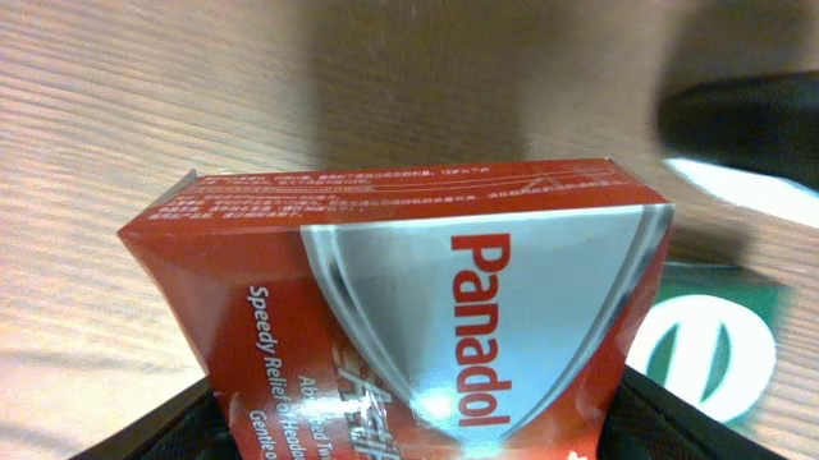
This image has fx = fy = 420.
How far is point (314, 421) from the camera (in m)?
0.07
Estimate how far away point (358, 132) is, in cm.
15.8
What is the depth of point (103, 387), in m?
0.19
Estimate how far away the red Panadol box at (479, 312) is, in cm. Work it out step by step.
Actual size: about 7.1 cm
Edges: (180, 324), (648, 306)
Size in the image = sqrt((648 - 180)^2 + (324 - 306)^2) = 468 px
Depth = focal length * actual size / size in the image = 420 * 7.1 / 468 = 6.4 cm
